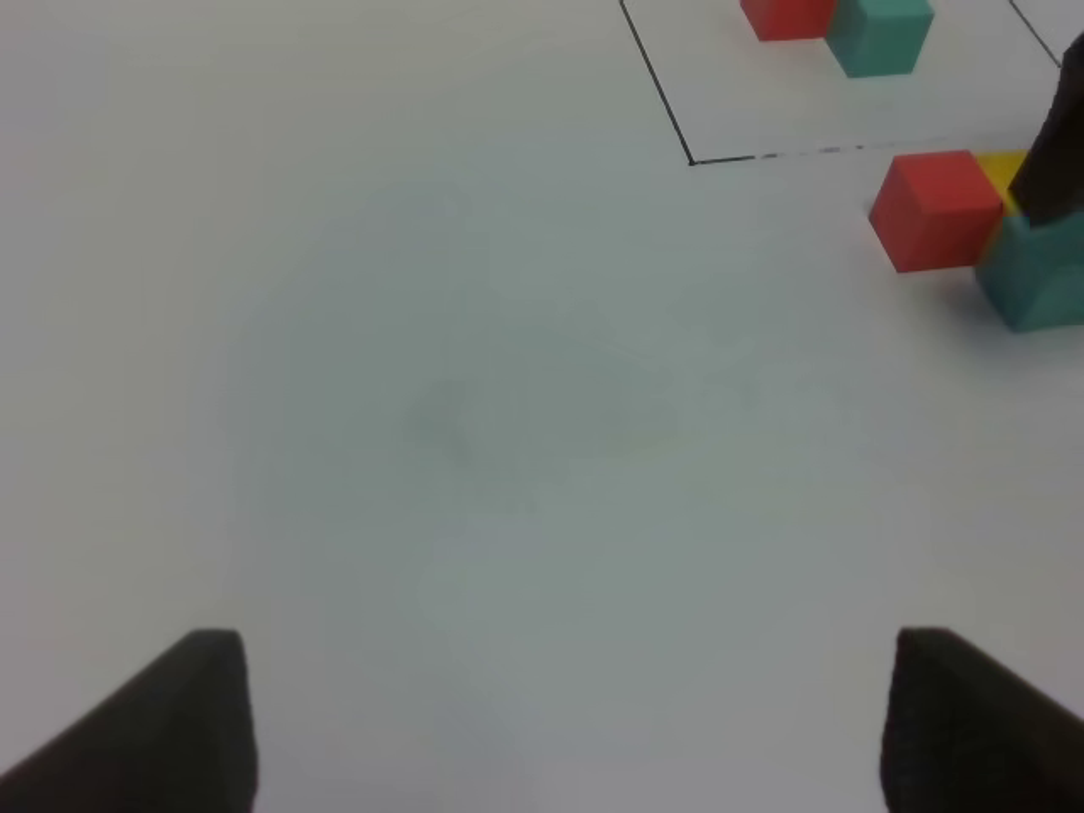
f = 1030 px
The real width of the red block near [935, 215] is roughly 6.1 centimeters.
